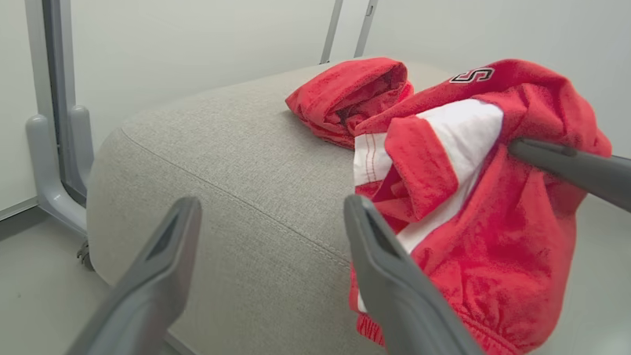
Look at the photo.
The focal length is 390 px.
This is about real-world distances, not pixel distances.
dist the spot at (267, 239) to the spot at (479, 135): 21.3 cm
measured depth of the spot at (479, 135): 21.5 cm
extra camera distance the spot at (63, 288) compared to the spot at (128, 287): 54.4 cm
